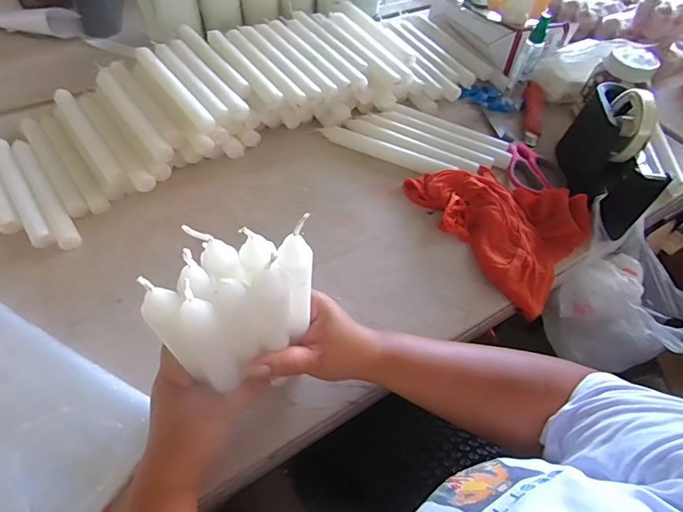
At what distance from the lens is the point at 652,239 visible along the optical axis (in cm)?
132.7

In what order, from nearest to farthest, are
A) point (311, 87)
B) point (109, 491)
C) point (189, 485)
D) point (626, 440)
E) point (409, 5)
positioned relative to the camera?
point (626, 440) → point (189, 485) → point (109, 491) → point (311, 87) → point (409, 5)

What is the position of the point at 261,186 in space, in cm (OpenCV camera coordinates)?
(-10.2, -8.8, 53.3)

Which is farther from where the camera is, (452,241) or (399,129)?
(399,129)

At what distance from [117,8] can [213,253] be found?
0.793 meters

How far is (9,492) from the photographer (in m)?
0.329

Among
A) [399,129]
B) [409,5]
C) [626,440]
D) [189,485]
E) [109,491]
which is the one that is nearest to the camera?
[626,440]

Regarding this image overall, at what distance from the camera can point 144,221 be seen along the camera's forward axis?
0.501 metres

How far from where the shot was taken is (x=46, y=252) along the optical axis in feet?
1.530

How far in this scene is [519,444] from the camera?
1.194ft

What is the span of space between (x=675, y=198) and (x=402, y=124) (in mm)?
403

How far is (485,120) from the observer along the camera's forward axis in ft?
2.158

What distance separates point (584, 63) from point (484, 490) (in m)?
0.648

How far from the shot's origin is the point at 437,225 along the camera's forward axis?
1.730 ft

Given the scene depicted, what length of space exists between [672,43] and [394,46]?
52.4 centimetres

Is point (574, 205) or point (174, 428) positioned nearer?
point (174, 428)

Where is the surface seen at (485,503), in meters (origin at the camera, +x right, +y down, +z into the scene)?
(0.090, 0.155, 0.261)

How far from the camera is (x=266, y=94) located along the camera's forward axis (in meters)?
0.546

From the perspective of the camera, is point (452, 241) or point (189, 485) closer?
point (189, 485)

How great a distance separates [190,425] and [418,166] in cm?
42.2

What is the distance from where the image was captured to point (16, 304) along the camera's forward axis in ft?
1.396

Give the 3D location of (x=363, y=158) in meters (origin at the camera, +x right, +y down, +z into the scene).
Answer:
(0.031, -0.136, 0.579)
